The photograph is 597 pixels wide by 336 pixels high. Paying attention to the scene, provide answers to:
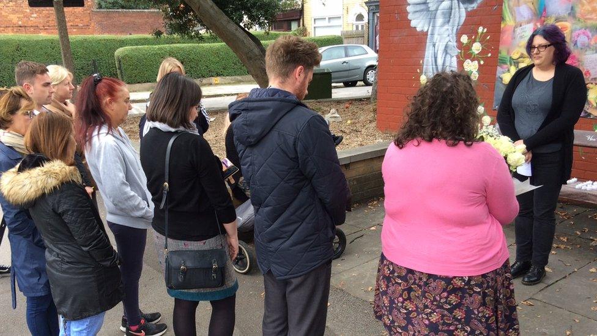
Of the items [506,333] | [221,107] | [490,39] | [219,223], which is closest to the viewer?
[506,333]

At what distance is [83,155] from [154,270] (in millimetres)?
1513

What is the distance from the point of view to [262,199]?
226 cm

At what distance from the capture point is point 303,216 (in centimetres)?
219

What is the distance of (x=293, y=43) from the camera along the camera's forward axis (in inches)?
86.3

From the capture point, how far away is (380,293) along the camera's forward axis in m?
2.29

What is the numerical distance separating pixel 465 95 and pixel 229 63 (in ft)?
80.3

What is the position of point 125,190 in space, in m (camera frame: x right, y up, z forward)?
(-1.04, -0.14, 2.76)

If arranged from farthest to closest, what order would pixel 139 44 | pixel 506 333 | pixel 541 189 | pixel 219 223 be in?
1. pixel 139 44
2. pixel 541 189
3. pixel 219 223
4. pixel 506 333

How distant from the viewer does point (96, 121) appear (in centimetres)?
281

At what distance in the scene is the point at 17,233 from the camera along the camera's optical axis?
8.92 ft

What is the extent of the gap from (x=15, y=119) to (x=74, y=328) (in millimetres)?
1408

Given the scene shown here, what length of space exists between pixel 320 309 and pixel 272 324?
29 cm

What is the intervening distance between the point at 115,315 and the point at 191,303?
142 cm

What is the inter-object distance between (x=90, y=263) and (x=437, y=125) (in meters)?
1.90

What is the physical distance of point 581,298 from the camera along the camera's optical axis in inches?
135

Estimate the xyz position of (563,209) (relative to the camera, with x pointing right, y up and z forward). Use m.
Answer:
(3.11, -0.49, 5.36)

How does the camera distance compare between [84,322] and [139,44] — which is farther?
[139,44]

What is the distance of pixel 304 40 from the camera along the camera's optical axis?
229 centimetres

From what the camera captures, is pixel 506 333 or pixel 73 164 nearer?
pixel 506 333

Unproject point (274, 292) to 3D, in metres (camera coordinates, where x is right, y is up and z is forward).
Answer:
(-0.13, -0.66, 2.40)

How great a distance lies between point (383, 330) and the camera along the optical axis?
3236 millimetres
